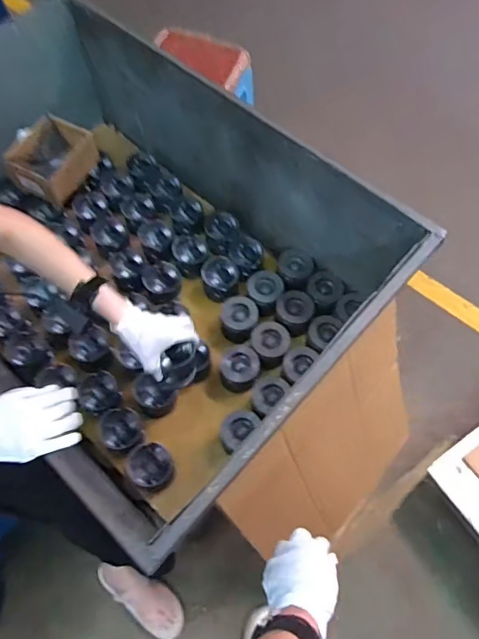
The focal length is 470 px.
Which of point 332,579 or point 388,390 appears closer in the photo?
point 332,579

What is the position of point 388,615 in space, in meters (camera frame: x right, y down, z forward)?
(0.364, 0.722, 1.157)

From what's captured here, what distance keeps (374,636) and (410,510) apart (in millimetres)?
310

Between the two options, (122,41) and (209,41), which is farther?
(209,41)

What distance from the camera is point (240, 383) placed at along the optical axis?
1100mm

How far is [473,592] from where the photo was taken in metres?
1.19

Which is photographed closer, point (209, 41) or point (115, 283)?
point (115, 283)

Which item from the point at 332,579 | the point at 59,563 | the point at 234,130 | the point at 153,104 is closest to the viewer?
the point at 332,579

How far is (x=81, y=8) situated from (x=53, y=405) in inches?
38.85

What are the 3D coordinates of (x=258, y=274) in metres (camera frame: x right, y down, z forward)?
(0.047, -0.112, 1.168)

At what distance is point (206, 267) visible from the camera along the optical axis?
3.884 ft

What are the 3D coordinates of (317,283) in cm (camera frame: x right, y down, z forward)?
(19.3, -8.8, 117.0)

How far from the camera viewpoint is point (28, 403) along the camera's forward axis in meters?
0.67

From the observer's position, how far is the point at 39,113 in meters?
1.36

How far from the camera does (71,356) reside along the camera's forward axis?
3.663 ft

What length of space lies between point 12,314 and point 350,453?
0.87 m

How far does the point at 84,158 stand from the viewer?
1.28 meters

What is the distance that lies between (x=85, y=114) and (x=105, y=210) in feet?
1.30

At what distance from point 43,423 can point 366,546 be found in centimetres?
90.6

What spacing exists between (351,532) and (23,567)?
2.603 ft

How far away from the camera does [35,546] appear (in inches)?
44.34

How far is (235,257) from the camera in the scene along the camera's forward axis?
1210 mm

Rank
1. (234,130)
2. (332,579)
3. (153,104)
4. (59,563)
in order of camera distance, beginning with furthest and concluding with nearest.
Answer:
(153,104)
(59,563)
(234,130)
(332,579)
